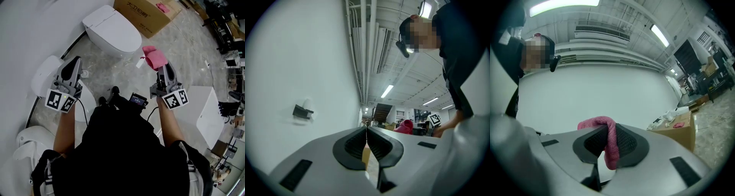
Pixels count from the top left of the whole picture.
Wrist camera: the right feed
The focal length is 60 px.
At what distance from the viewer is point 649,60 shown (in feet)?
5.557

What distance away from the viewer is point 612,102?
1055 mm

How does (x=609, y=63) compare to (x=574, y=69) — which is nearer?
(x=574, y=69)

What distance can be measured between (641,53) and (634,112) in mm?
2148

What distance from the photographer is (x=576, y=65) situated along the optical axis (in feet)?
3.872

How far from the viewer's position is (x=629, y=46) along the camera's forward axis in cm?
142.0

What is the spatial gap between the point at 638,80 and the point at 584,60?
154.9 cm

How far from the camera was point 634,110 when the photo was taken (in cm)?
112.5

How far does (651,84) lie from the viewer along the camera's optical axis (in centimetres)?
178.2

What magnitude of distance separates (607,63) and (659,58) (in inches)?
106.76

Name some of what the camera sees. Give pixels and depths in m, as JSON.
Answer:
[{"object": "pink cloth", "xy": [609, 142], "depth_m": 0.094}]

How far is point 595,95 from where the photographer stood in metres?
1.010

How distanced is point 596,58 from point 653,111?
1.948 m

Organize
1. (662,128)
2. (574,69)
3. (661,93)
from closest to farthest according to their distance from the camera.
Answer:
1. (662,128)
2. (574,69)
3. (661,93)

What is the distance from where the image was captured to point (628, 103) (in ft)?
3.767

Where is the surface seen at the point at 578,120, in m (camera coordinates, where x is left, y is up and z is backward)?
(0.515, -0.356, -0.761)

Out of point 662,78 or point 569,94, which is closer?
point 569,94

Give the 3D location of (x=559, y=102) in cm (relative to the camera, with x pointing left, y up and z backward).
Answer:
(88.6, -10.1, -75.8)
